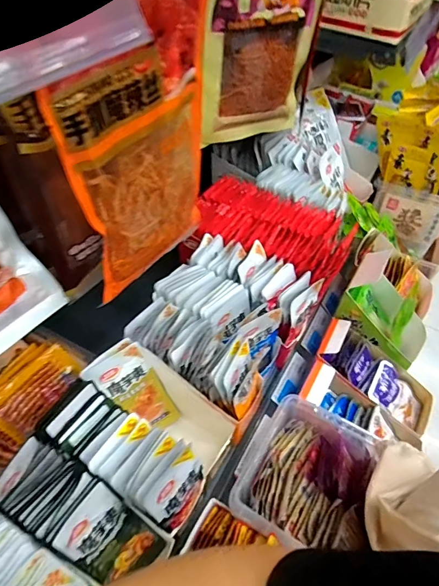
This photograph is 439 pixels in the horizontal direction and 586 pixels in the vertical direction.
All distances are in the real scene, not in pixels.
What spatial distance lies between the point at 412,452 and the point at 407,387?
174 mm

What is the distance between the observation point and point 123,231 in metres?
0.322

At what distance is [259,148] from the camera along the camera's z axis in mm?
722

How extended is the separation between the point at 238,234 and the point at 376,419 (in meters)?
0.328

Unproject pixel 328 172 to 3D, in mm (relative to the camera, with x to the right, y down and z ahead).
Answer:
(188, -208, 707)

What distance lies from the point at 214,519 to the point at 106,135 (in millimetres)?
410

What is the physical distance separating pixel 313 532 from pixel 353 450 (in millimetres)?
113

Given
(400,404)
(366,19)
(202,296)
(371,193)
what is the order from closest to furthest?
(202,296)
(400,404)
(366,19)
(371,193)

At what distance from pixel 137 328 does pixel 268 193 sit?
12.79 inches

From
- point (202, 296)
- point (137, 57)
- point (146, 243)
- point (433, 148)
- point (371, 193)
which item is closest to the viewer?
point (137, 57)

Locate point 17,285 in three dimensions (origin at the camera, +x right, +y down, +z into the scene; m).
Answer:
(-0.174, -0.007, 0.352)

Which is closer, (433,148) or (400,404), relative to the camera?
(400,404)

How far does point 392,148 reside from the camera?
0.759 m

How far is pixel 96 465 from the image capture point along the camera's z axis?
392 millimetres

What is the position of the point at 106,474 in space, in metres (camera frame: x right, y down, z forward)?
(-0.110, 0.178, 0.389)

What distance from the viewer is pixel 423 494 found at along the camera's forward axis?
33.5 cm

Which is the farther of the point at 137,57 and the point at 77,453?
the point at 77,453

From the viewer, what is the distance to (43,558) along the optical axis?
33.9 cm

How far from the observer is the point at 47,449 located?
15.61 inches

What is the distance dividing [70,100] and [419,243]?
2.629ft

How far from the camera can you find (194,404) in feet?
1.804

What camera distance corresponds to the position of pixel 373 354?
60.6 cm

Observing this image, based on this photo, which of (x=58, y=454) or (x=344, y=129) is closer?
(x=58, y=454)
